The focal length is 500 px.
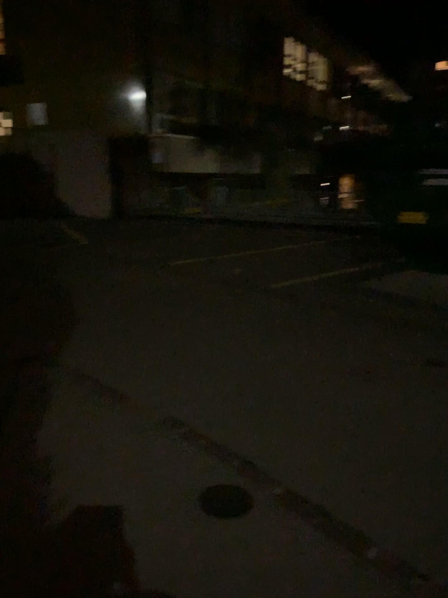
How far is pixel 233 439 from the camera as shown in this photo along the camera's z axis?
120 inches

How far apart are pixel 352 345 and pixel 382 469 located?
2.25 metres

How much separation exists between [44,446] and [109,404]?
0.65 meters

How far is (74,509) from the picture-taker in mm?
2324

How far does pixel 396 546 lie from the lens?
86.1 inches

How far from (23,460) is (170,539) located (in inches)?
41.5

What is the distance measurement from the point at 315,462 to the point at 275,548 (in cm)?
77

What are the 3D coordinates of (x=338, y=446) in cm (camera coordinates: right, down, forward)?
(70, 93, 301)

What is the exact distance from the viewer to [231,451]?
9.56 ft

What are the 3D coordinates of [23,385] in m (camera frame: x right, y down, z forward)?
(-1.53, 0.71, 3.80)

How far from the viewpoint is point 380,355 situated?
4.68 meters

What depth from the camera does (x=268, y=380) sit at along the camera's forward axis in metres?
3.98

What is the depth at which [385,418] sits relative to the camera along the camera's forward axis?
11.1ft

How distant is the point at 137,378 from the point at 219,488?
1581mm

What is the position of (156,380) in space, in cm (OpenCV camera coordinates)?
(-53, 70, 393)

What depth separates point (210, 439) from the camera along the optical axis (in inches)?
120

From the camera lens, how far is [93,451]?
9.33ft
